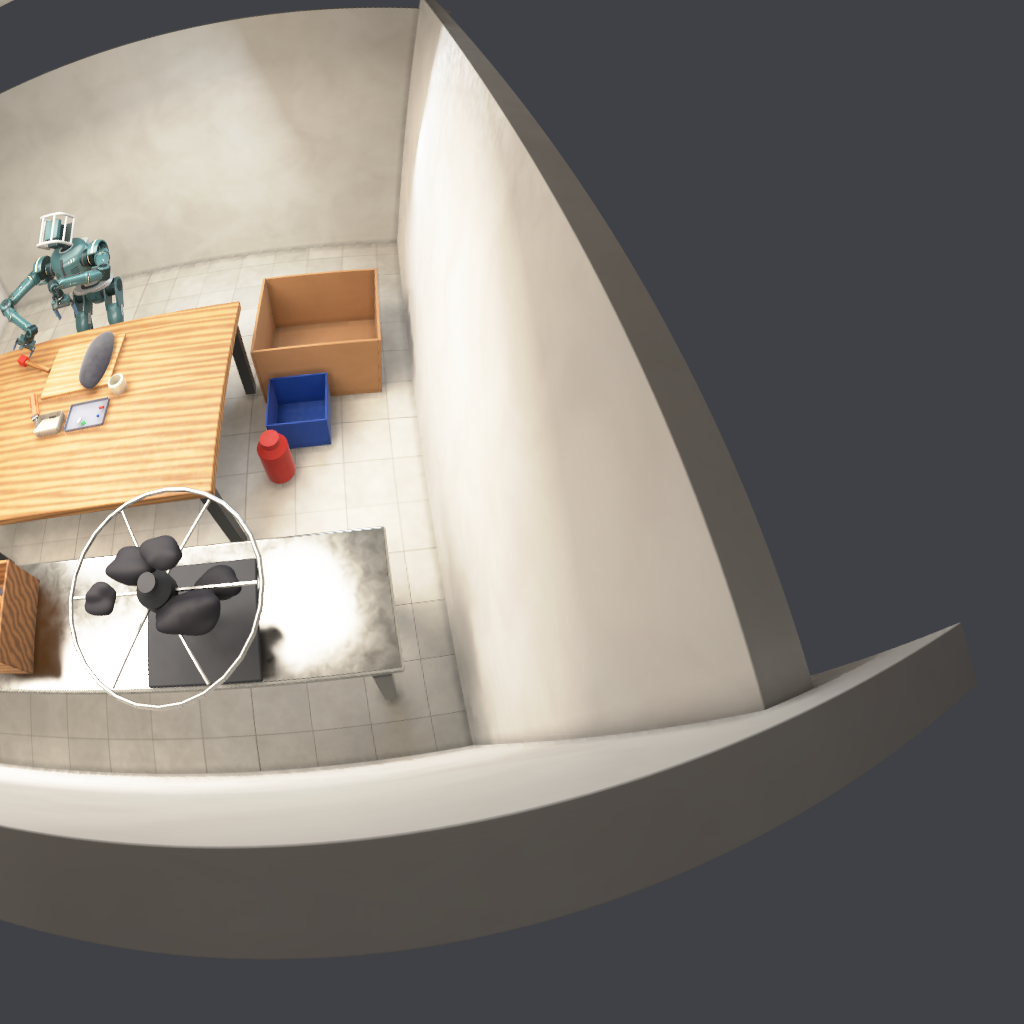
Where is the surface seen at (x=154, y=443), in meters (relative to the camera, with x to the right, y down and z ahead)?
(-1.660, -0.318, 1.923)

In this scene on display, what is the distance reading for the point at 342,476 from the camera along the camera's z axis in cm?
283.6

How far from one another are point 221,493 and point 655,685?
2.80 meters

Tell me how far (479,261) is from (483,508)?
2.270ft

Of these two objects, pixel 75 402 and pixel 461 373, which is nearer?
pixel 461 373

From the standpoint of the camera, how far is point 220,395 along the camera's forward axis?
210.3 cm

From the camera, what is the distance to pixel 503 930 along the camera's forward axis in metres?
0.20

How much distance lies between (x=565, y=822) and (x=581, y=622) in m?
0.58

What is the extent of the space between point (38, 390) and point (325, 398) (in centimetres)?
179.5

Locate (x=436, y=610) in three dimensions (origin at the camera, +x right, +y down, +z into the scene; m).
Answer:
(-0.396, 0.517, 2.598)

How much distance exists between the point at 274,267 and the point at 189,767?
370.4cm

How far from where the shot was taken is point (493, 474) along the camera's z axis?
1.30 meters

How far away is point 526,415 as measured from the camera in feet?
3.22

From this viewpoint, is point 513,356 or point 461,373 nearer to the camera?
point 513,356

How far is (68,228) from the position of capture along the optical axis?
5.642 ft

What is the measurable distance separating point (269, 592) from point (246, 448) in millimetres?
1580

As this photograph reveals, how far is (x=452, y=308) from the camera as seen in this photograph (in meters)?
1.64

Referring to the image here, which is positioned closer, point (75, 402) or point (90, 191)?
point (75, 402)

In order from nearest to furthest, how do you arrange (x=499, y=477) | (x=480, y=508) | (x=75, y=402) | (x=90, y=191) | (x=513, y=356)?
(x=513, y=356), (x=499, y=477), (x=480, y=508), (x=75, y=402), (x=90, y=191)

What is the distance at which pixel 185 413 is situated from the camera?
202.3cm

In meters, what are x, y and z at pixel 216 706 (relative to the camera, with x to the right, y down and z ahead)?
(-1.494, 0.984, 2.121)

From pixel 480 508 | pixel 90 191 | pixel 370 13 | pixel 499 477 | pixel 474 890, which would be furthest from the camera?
pixel 90 191

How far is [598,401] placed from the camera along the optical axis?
2.195 ft
